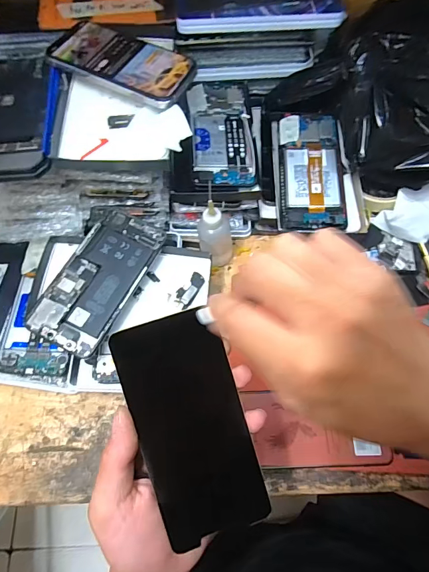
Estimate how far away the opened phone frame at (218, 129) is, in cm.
45.1
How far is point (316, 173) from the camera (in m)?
0.43
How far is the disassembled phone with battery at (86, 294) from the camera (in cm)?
38.2
